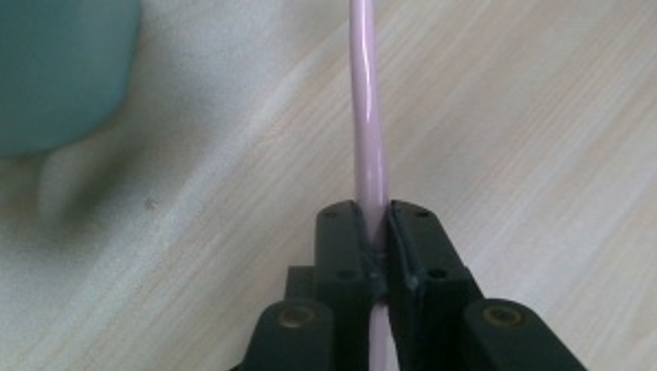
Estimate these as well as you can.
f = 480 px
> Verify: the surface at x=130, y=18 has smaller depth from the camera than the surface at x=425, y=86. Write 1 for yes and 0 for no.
1
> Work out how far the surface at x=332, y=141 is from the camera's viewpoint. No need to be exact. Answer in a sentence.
The depth is 15 centimetres.
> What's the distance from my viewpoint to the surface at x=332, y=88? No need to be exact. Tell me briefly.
15 centimetres or so.
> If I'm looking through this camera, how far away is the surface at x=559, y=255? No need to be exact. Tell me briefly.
Maybe 17 centimetres.
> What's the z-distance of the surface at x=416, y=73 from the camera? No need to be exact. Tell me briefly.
About 16 centimetres from the camera.
